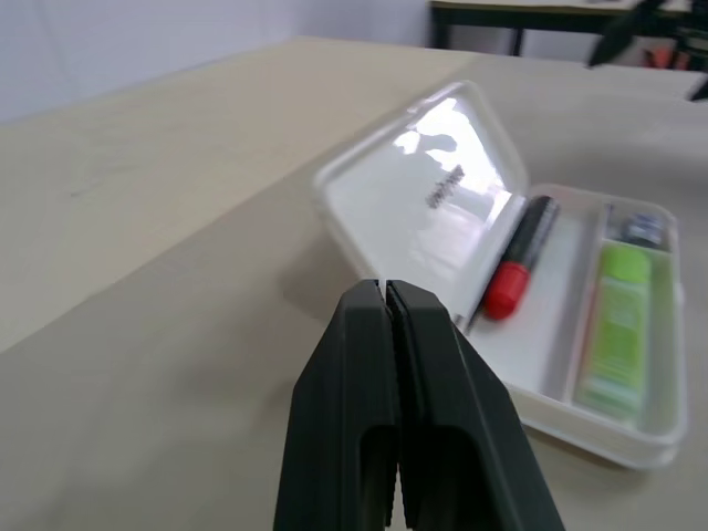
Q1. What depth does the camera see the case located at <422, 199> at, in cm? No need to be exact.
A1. approx. 21cm

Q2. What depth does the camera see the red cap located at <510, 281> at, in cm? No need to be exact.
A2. approx. 22cm

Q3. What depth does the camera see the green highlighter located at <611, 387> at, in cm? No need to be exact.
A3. approx. 17cm

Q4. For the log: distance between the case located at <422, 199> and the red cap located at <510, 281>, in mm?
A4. approx. 60mm

